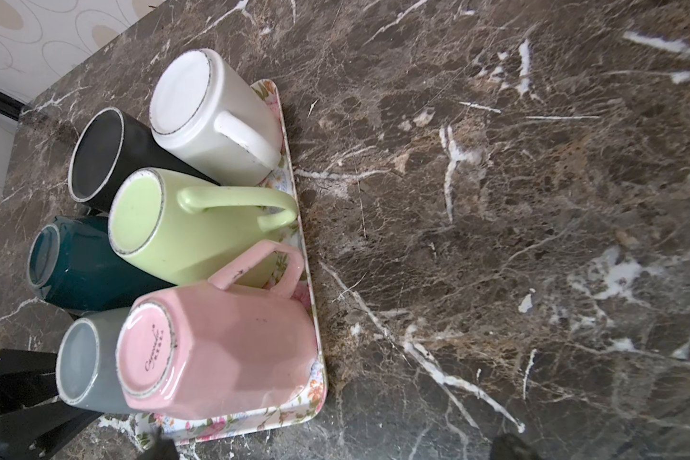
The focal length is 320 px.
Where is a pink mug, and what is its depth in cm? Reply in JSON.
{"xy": [218, 350], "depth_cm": 16.5}
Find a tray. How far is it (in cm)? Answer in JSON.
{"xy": [291, 413], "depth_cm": 23.7}
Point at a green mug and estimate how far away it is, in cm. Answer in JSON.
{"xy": [183, 224], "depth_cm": 20.5}
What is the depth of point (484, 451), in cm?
19.0
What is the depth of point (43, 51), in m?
0.58
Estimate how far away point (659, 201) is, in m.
0.17
